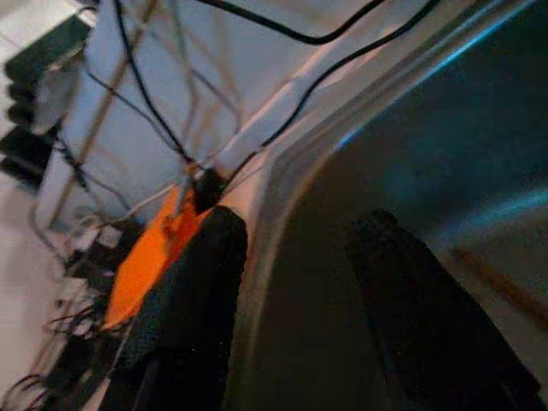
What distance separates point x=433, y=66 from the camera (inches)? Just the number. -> 10.0
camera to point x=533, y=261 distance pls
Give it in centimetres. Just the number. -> 29.4
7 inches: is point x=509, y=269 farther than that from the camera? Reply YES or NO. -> YES
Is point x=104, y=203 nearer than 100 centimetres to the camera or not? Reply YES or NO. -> YES
